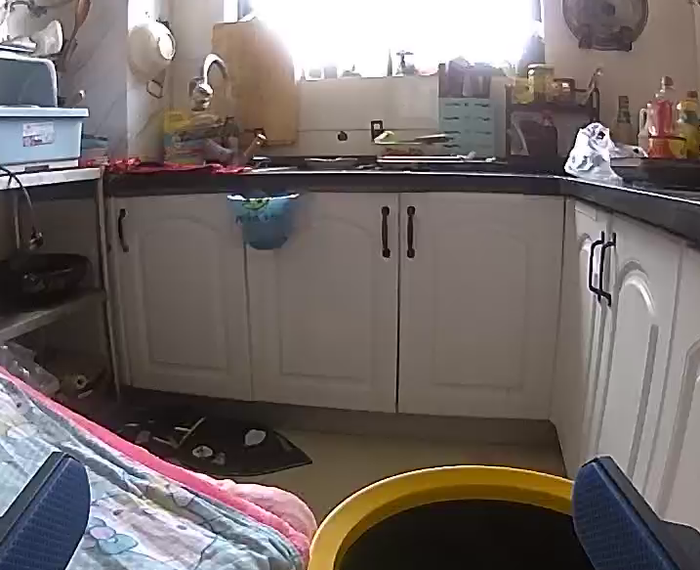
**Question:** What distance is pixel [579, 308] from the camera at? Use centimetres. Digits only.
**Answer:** 123.5

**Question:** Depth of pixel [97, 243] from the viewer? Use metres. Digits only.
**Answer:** 1.670

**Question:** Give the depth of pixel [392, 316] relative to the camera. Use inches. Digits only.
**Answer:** 61.5

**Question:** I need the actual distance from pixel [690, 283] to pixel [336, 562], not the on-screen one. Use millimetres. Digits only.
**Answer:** 467

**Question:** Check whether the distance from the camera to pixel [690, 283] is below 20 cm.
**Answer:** No.

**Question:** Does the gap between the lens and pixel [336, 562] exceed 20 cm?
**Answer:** Yes.

